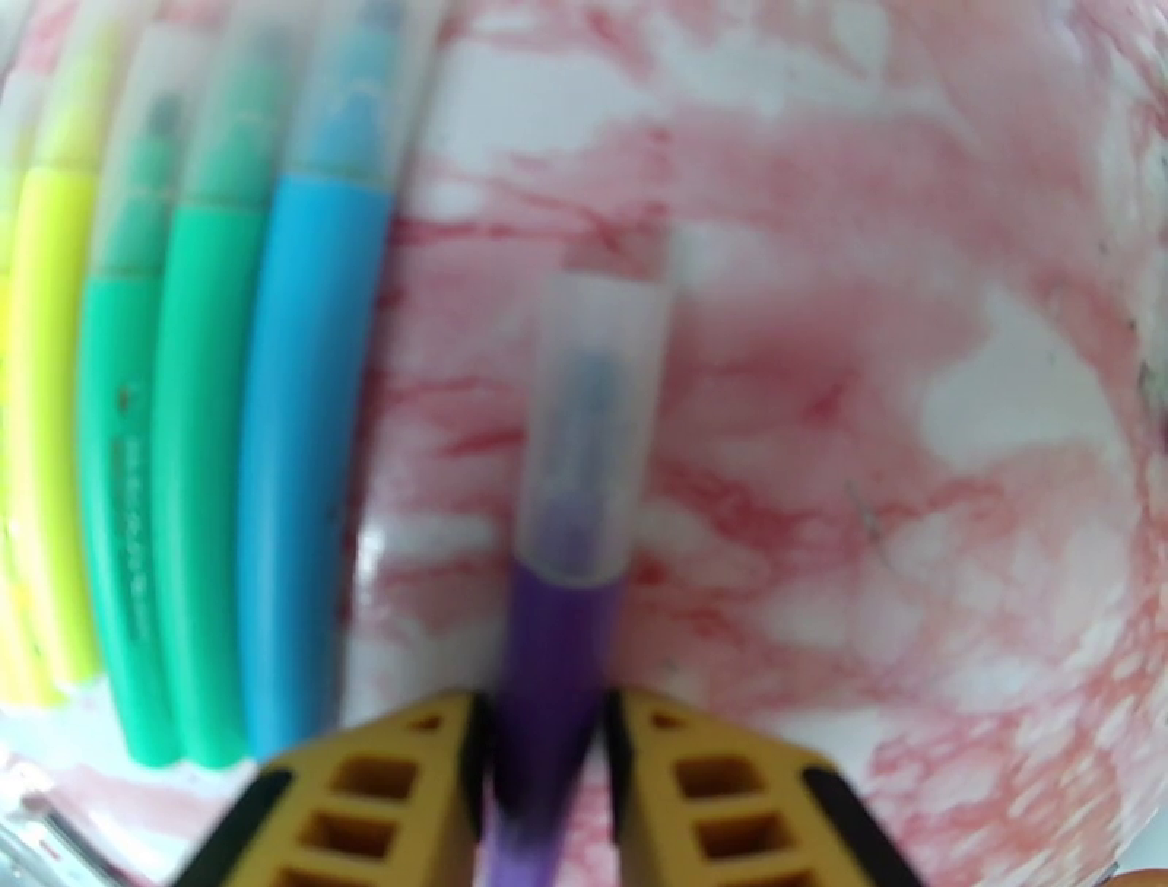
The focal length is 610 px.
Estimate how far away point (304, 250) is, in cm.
6.4
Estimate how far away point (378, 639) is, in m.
0.089
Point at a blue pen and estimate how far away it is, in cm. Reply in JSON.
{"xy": [367, 72], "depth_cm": 6.6}
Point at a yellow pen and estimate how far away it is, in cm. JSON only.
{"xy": [63, 254], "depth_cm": 6.5}
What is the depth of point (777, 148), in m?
0.071
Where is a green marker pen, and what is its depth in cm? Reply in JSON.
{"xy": [228, 177], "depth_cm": 6.3}
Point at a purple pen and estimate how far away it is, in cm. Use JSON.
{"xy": [606, 324], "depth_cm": 7.1}
